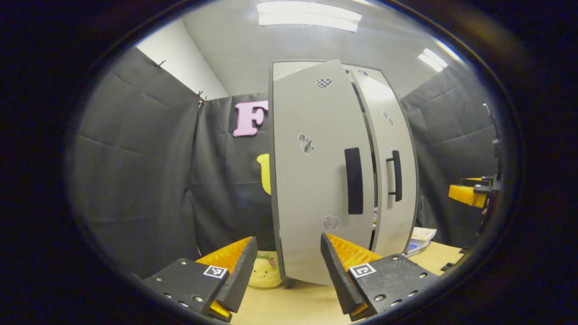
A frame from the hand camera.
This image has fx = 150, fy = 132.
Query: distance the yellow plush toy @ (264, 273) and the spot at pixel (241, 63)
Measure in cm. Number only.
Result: 328.5
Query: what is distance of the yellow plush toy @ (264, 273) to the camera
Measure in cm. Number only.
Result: 49.0
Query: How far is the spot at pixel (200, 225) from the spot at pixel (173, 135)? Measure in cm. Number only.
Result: 83.9
